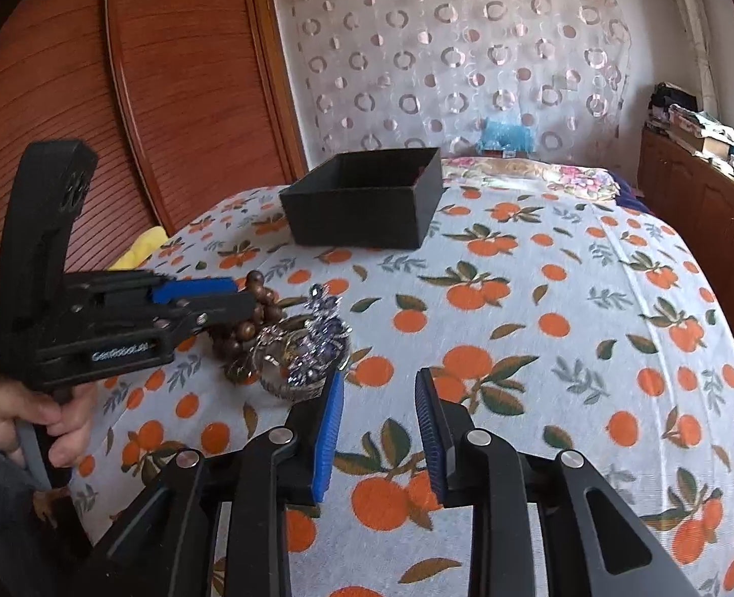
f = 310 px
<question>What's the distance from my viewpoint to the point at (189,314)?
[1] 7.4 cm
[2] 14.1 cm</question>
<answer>[2] 14.1 cm</answer>
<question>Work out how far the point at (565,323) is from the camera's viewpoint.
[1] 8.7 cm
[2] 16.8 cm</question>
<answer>[2] 16.8 cm</answer>
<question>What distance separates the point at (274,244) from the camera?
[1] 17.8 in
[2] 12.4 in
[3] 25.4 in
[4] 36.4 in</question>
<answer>[2] 12.4 in</answer>
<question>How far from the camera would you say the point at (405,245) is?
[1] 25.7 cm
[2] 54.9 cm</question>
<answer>[1] 25.7 cm</answer>
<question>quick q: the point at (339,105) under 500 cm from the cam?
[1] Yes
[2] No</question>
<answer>[1] Yes</answer>
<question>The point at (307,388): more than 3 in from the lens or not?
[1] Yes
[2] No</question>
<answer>[1] Yes</answer>
